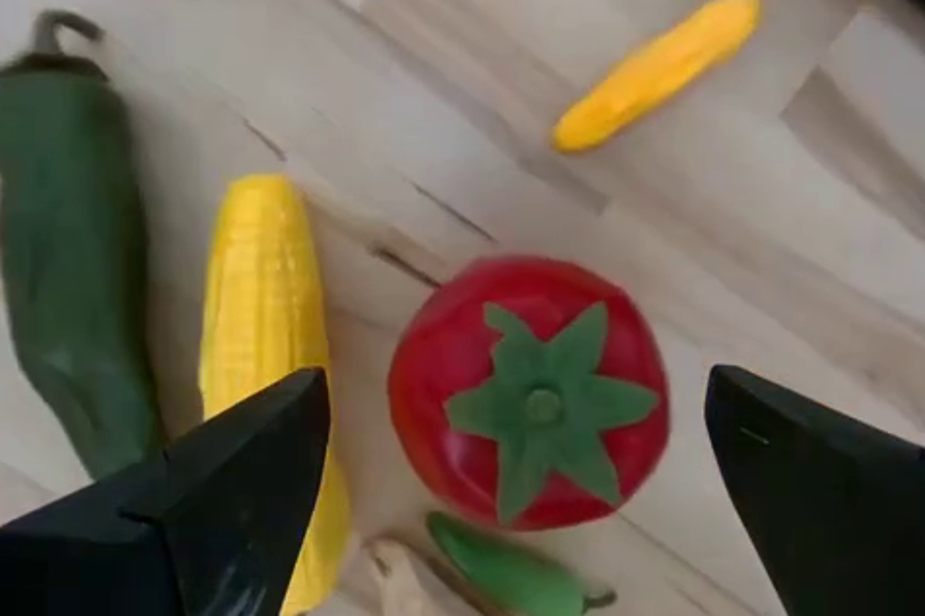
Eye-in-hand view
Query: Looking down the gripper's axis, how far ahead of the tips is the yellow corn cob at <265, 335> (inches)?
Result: 2.1 inches
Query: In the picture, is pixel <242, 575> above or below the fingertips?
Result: below
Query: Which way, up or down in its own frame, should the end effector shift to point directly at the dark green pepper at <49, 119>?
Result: up
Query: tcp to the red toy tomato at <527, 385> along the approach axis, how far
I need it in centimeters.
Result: 2.0 centimeters
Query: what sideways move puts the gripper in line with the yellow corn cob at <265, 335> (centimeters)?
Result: 6.1 centimeters to the left
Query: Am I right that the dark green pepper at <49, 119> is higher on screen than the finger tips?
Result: yes
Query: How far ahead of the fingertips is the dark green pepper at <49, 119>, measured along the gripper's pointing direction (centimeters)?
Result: 6.5 centimeters
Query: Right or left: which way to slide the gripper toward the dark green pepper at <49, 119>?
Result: left
